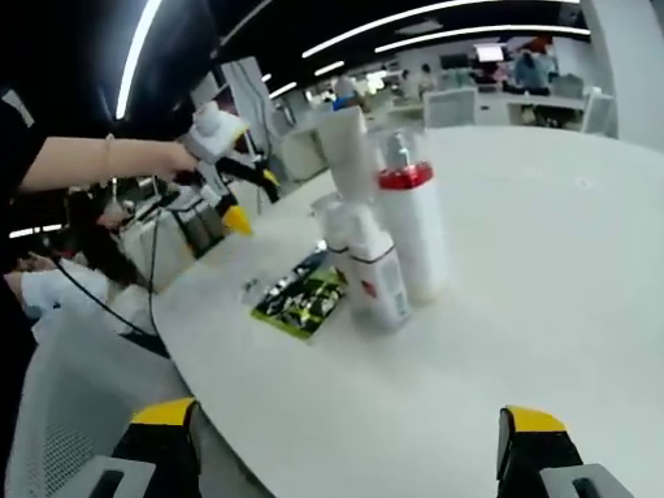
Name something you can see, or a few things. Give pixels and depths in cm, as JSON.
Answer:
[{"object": "skincare bottles", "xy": [376, 237], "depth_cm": 19.6}, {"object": "red-capped bottle", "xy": [408, 230], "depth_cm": 21.2}]

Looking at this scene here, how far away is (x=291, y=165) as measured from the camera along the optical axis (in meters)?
3.800

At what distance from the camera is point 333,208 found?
211 millimetres

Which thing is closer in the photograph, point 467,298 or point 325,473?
point 325,473

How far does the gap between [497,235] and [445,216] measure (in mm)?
93

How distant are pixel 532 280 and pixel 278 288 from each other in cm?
30.6

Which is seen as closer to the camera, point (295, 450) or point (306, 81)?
point (295, 450)

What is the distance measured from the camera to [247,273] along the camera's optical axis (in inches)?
17.09

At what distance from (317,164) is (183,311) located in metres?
3.639

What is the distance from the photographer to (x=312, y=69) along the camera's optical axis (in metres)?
4.419

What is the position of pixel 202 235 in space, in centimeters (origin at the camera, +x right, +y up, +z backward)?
(-80.5, 9.7, -156.9)

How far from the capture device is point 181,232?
158.5 centimetres

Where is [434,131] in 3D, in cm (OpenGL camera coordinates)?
(39.9, 47.4, -96.6)

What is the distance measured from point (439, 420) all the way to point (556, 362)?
10.5cm

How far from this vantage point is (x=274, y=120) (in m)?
3.987

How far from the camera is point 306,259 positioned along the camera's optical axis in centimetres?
39.6

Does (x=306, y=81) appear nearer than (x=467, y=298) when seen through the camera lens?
No

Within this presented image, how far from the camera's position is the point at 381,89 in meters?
4.405
